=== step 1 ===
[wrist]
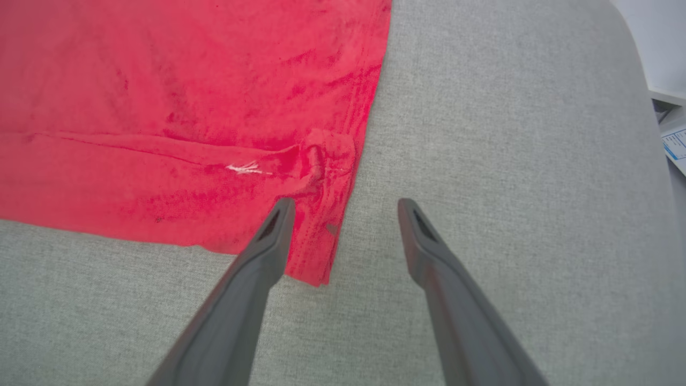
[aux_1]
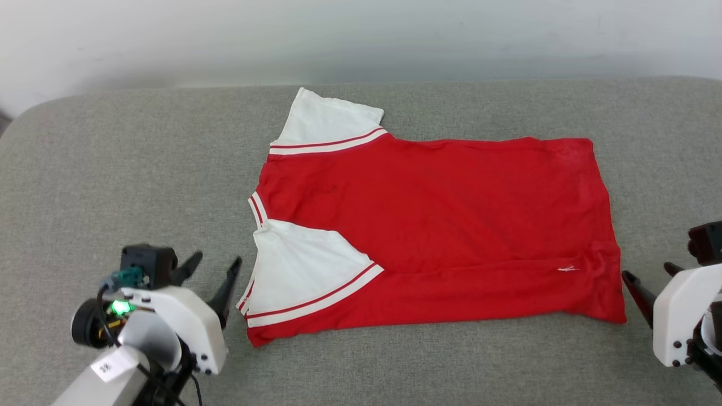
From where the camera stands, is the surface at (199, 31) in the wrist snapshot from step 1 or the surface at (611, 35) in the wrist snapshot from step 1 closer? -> surface at (199, 31) in the wrist snapshot from step 1
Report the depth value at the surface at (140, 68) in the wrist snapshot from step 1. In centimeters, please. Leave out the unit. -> 18.7
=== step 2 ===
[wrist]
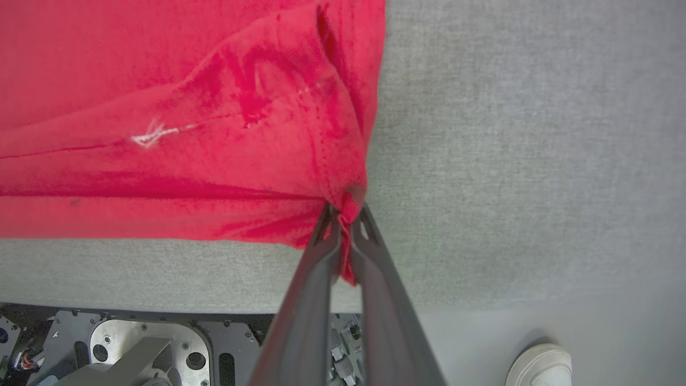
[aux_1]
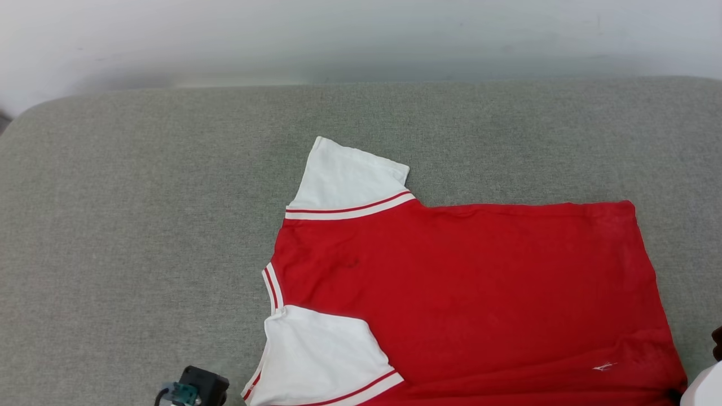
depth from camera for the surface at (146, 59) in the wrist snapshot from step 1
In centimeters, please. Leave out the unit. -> 19.0
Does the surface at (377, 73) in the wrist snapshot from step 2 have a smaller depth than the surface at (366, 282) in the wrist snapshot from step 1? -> Yes.
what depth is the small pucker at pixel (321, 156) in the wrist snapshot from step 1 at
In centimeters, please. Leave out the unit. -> 16.3
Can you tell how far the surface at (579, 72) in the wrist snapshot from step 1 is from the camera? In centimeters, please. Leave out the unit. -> 22.6
